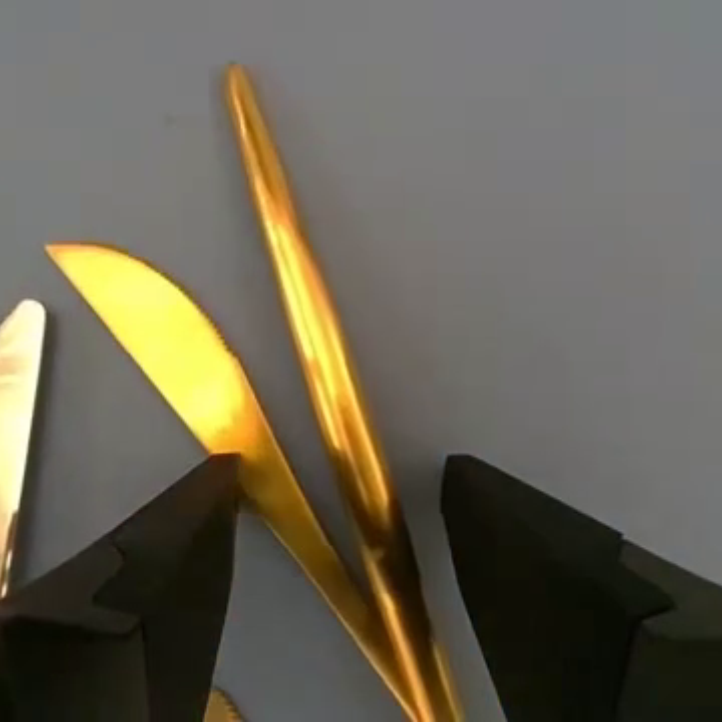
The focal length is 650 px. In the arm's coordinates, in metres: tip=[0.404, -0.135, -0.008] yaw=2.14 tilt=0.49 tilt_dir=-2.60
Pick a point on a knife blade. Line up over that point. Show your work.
Knife blade: at (157, 347)
Spot straight below the gripper: (339, 480)
Gap right in the picture ~ -0.031 m
Gap up in the picture ~ 0.022 m
Picture right, in the arm's axes = (cos(yaw), sin(yaw)) = (cos(2.14), sin(2.14)) = (-0.539, 0.842)
Picture up, in the arm's axes = (-sin(yaw), cos(yaw)) = (-0.842, -0.539)
Move = gap right * picture right + gap up * picture up = -0.031 * (-0.539, 0.842) + 0.022 * (-0.842, -0.539) = (-0.002, -0.038) m
New position = tip + move = (0.404, -0.135) + (-0.002, -0.038) = (0.402, -0.173) m
Distance to move = sqrt((-0.002)**2 + (-0.038)**2) = 0.038 m
Already lined up (within 0.02 m)? 0.038 >= 0.02, so no
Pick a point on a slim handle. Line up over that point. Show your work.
Slim handle: at (313, 341)
Spot straight below the gripper: (339, 480)
Gap right in the picture ~ -0.005 m
Gap up in the picture ~ 0.022 m
Picture right, in the arm's axes = (cos(yaw), sin(yaw)) = (cos(2.14), sin(2.14)) = (-0.539, 0.842)
Picture up, in the arm's axes = (-sin(yaw), cos(yaw)) = (-0.842, -0.539)
Move = gap right * picture right + gap up * picture up = -0.005 * (-0.539, 0.842) + 0.022 * (-0.842, -0.539) = (-0.016, -0.016) m
New position = tip + move = (0.404, -0.135) + (-0.016, -0.016) = (0.388, -0.151) m
Distance to move = sqrt((-0.016)**2 + (-0.016)**2) = 0.023 m
Already lined up (within 0.02 m)? 0.023 >= 0.02, so no
